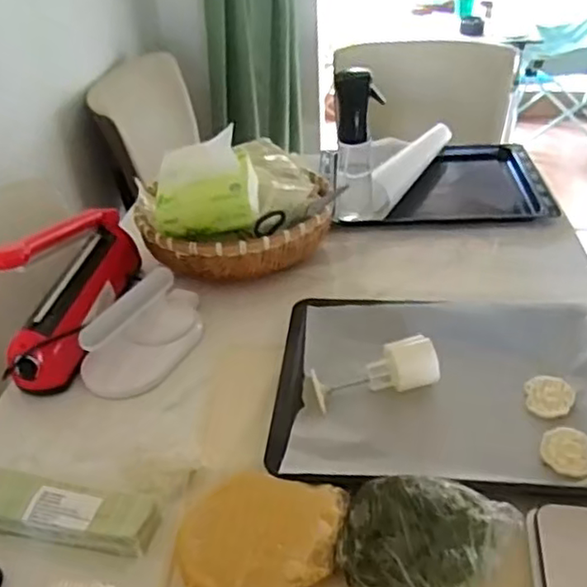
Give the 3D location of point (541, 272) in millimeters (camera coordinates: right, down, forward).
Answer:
(363, -29, 955)

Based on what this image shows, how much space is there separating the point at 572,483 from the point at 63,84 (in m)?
1.38

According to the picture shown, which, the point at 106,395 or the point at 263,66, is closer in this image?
the point at 106,395

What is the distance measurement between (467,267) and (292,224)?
0.28 meters

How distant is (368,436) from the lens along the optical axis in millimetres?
702

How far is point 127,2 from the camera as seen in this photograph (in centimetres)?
178.9

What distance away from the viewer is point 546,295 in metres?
0.93

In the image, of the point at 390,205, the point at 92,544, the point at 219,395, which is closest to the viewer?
the point at 92,544

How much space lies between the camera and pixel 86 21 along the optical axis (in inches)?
63.52

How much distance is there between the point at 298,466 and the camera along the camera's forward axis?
25.57 inches

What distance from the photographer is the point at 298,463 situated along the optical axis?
2.146ft

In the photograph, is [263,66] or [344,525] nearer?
[344,525]

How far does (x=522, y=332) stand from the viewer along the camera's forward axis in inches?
31.95

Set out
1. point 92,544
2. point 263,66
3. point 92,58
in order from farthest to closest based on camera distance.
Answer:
1. point 263,66
2. point 92,58
3. point 92,544

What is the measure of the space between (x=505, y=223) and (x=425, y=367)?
440 mm

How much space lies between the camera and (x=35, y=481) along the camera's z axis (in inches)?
25.42

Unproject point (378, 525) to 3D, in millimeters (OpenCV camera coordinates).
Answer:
(76, 206, 555)

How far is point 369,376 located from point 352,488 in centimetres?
17.1

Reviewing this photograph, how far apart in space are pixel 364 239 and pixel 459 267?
172 mm

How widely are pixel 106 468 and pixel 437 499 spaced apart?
35.0cm

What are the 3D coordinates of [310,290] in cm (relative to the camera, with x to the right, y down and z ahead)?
(2.7, -0.3, 100.6)

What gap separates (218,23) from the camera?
5.957ft
